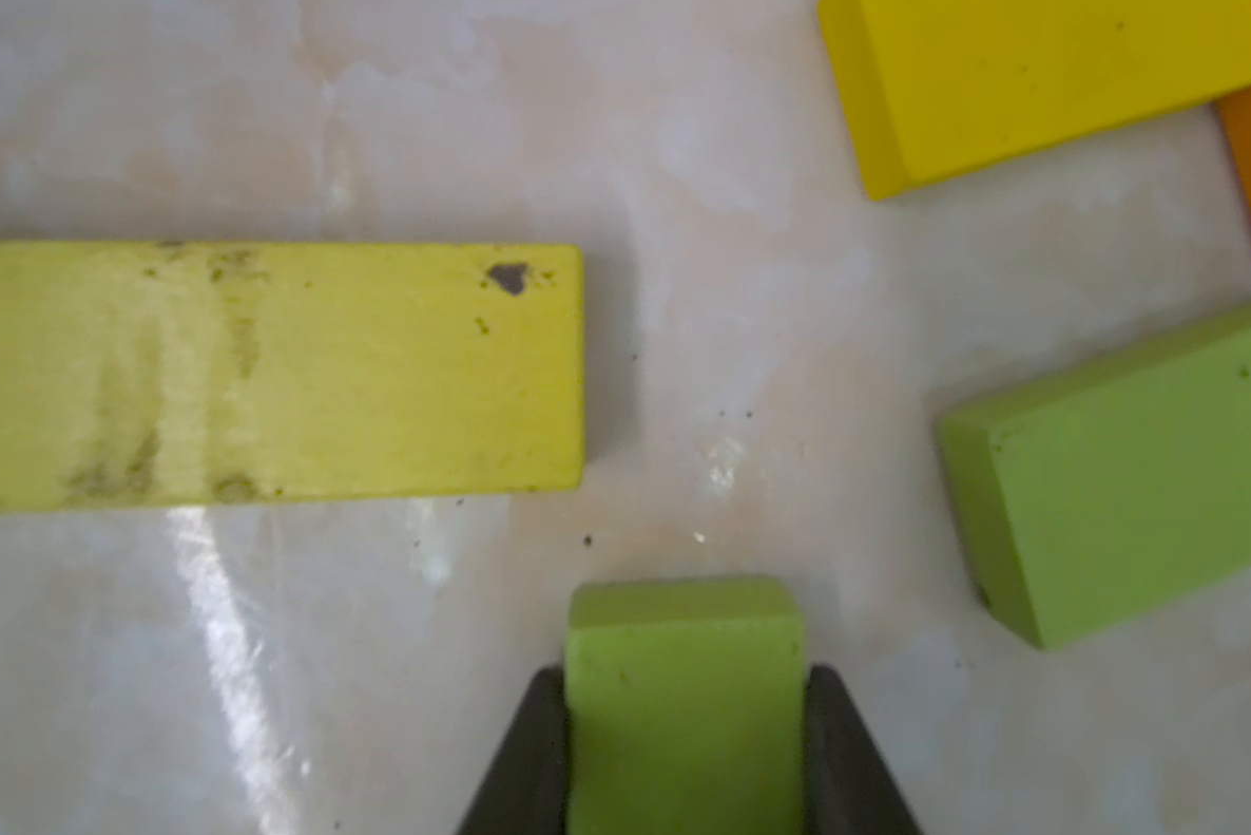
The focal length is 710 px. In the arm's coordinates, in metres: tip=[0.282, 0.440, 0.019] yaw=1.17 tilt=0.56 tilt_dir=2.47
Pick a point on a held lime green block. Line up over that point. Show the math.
Held lime green block: at (685, 763)
Spot straight below the gripper: (710, 727)
Error right in the picture ~ -0.005 m
Error up in the picture ~ 0.001 m
Picture right, in the arm's axes = (cos(yaw), sin(yaw)) = (cos(1.17), sin(1.17)) = (0.390, 0.921)
Picture up, in the arm's axes = (-sin(yaw), cos(yaw)) = (-0.921, 0.390)
Move = error right * picture right + error up * picture up = -0.005 * (0.390, 0.921) + 0.001 * (-0.921, 0.390) = (-0.003, -0.004) m
New position = tip + move = (0.282, 0.440) + (-0.003, -0.004) = (0.279, 0.436) m
Length of the move = sqrt((-0.003)**2 + (-0.004)**2) = 0.005 m
Lined up to begin with (within 0.02 m)? 0.005 < 0.02, so yes
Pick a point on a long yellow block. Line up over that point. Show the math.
Long yellow block: at (158, 377)
Spot straight below the gripper: (710, 727)
Error right in the picture ~ -0.064 m
Error up in the picture ~ 0.043 m
Picture right, in the arm's axes = (cos(yaw), sin(yaw)) = (cos(1.17), sin(1.17)) = (0.390, 0.921)
Picture up, in the arm's axes = (-sin(yaw), cos(yaw)) = (-0.921, 0.390)
Move = error right * picture right + error up * picture up = -0.064 * (0.390, 0.921) + 0.043 * (-0.921, 0.390) = (-0.065, -0.042) m
New position = tip + move = (0.282, 0.440) + (-0.065, -0.042) = (0.217, 0.398) m
Length of the move = sqrt((-0.065)**2 + (-0.042)**2) = 0.077 m
Lined up to begin with (within 0.02 m)? 0.077 >= 0.02, so no
